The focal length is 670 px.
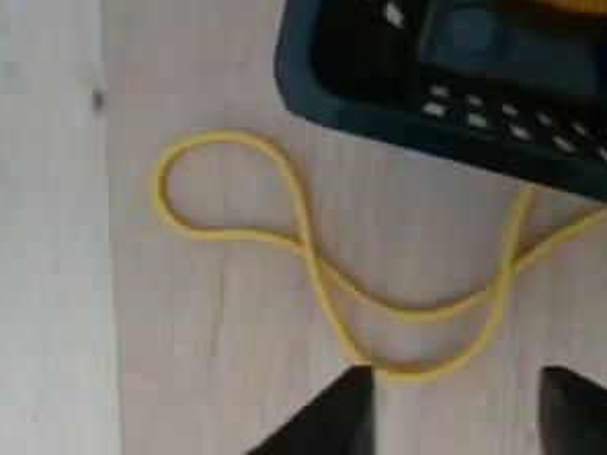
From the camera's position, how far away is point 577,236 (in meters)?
0.139

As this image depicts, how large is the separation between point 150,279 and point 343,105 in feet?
0.275

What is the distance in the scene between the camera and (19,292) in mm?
165

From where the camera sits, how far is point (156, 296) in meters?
0.160

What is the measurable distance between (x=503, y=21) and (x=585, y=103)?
0.93 inches

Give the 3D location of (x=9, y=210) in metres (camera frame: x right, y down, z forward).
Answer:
(-0.066, -0.004, 0.162)

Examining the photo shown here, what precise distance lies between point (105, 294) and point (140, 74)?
0.051 metres

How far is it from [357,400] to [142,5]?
0.327ft

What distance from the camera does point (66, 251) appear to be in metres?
0.161

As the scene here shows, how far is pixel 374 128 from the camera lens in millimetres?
92

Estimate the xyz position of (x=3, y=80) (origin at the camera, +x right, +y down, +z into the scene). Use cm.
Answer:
(-6.4, -3.1, 15.6)

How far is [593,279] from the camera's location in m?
0.140

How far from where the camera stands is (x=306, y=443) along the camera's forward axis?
2.98 inches

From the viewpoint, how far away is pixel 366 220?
0.147 metres

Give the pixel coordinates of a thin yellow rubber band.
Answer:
(335, 279)

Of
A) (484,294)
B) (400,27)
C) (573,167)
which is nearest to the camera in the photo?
(573,167)

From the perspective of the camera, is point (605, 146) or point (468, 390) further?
point (468, 390)

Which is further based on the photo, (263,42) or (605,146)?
(263,42)
